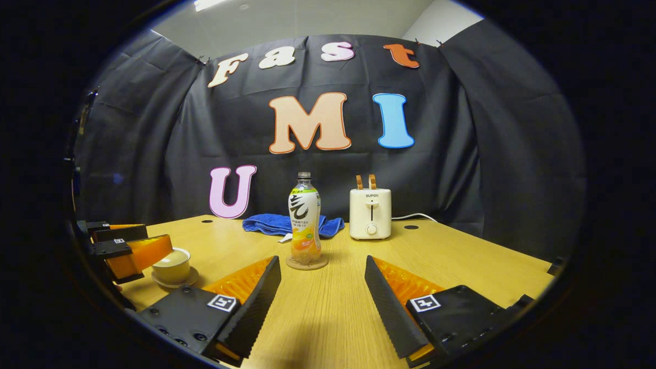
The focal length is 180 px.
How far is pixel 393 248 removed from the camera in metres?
0.409

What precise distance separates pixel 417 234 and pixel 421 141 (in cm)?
46.9

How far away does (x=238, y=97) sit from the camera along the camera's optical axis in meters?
0.772

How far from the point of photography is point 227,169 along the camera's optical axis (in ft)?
2.702

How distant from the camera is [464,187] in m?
0.691

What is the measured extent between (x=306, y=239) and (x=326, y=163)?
1.570 ft

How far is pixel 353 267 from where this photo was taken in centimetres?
32.4

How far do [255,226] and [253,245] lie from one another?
6.10 inches

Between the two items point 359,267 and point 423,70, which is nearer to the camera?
point 359,267

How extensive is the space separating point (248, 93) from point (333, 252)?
0.945m

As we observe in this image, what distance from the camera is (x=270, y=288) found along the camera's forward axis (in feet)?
0.341

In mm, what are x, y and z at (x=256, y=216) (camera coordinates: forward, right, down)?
(645, -286, 147)

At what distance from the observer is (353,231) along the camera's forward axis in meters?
0.504

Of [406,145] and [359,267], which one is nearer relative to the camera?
[359,267]

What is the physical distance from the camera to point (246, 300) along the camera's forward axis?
7.0cm

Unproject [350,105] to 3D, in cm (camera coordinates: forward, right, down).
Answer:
(71.6, 10.3, -40.6)

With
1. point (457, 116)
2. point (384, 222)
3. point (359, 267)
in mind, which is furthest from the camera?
point (457, 116)

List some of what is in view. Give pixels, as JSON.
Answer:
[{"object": "water bottle", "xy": [304, 219]}]
